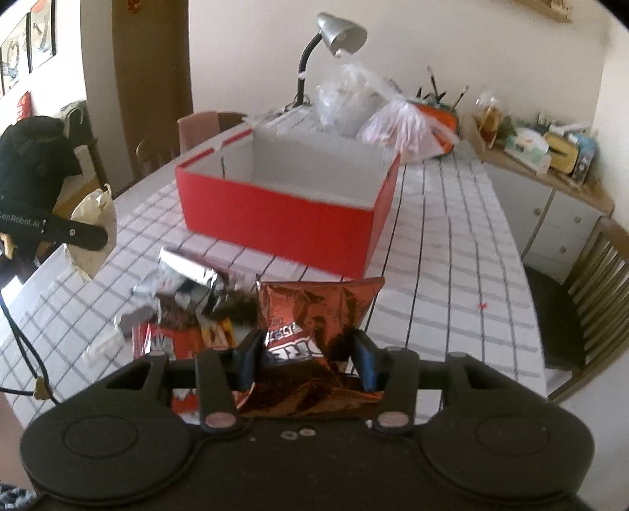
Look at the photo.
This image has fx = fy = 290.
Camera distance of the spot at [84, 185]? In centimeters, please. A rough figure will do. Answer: 141 centimeters
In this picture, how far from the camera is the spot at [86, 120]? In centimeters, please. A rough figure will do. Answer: 136 centimeters
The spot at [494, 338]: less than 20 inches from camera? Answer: yes
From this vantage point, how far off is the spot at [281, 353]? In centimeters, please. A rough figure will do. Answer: 11 centimeters
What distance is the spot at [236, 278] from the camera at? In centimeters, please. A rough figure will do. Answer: 32 centimeters
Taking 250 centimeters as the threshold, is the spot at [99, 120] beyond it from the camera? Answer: no
